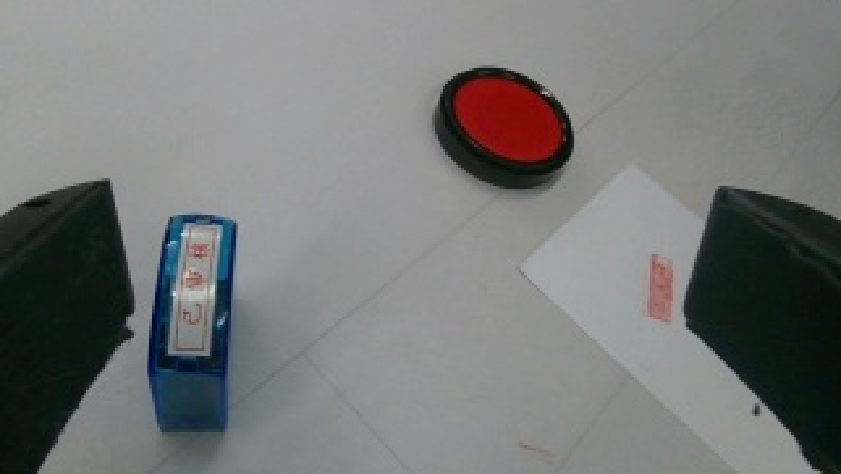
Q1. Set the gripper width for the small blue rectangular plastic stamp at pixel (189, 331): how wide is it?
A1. 0.018m

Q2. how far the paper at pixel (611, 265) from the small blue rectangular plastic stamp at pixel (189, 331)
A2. 0.194m

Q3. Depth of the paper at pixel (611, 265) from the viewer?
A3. 0.257m

